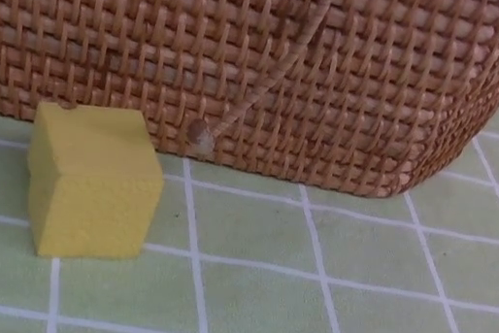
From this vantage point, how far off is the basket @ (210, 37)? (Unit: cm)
Estimated at 28.9cm.
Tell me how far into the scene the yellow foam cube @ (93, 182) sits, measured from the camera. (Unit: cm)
The camera is 25.6cm from the yellow foam cube @ (93, 182).
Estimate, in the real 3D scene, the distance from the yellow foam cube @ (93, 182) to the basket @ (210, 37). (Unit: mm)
The distance is about 72mm.
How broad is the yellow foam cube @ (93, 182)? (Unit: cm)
It's about 4.3cm across.
